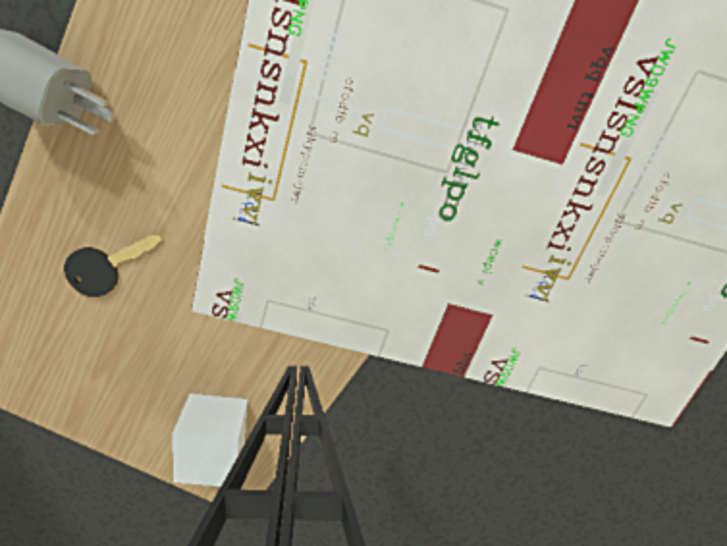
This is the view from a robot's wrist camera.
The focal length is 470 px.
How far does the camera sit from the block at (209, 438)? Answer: Roughly 0.238 m.
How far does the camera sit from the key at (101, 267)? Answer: Roughly 0.232 m.
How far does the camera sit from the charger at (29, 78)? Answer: Roughly 0.168 m.
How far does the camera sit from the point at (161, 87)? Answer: Roughly 0.208 m.
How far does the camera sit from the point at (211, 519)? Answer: Roughly 0.094 m.
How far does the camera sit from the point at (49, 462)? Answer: Roughly 0.277 m.
